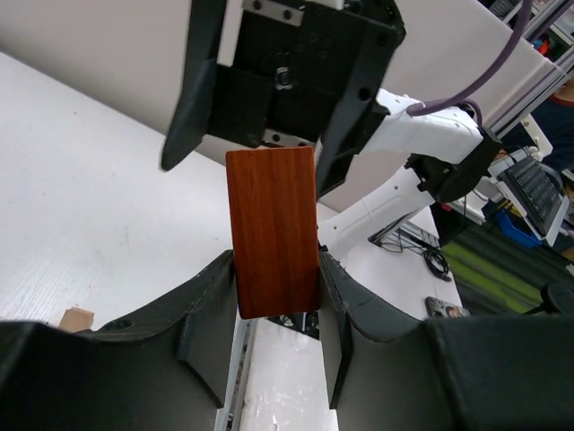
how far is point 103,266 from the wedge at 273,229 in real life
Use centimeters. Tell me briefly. About 50.6 centimetres apart.
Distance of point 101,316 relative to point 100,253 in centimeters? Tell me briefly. Somewhere around 10.6 centimetres.
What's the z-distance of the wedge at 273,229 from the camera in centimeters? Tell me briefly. Approximately 12.6 centimetres.
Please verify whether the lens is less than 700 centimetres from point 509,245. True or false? true
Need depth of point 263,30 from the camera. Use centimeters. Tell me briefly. Somewhere near 22.9 centimetres.
